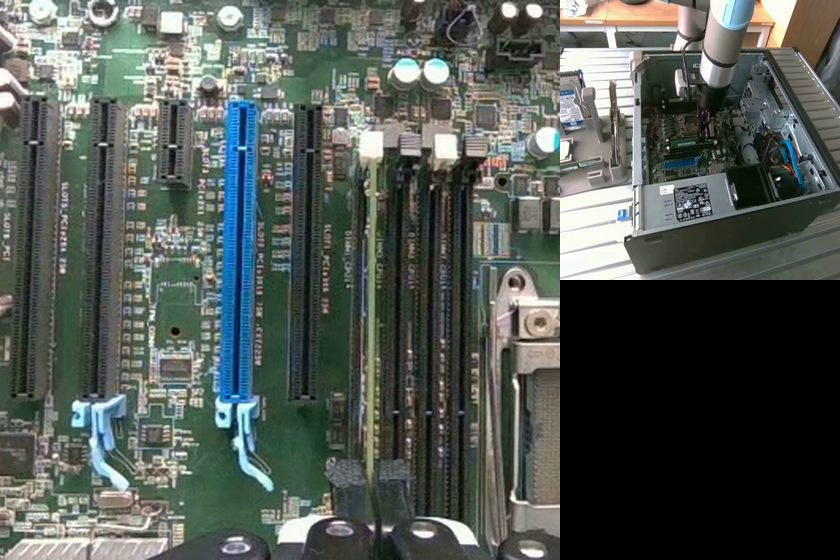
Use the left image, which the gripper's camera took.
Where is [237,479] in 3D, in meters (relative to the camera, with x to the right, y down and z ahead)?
(-0.012, 0.061, 0.196)

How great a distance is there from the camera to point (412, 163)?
0.18m

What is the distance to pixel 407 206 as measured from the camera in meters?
0.19

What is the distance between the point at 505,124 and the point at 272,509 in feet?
0.47

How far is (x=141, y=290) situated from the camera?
0.20 metres

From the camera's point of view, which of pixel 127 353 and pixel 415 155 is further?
pixel 127 353

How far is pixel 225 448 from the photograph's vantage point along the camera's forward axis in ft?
0.64

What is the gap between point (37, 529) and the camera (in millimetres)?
197

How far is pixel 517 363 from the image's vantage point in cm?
18.7

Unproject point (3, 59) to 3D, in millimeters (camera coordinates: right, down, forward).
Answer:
(-86, -69, 198)

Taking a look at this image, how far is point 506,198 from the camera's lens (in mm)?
194

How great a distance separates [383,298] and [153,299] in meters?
0.07

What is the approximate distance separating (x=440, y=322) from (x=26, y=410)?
0.13 meters

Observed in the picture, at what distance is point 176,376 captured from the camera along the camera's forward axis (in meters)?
0.20

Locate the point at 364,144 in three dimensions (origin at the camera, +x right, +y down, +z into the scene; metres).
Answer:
(0.025, -0.040, 0.180)

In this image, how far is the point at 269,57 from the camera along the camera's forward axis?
0.20 m

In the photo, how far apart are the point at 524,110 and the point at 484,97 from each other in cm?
1.4

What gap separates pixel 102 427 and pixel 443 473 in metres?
0.10

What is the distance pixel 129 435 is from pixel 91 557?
3.5cm
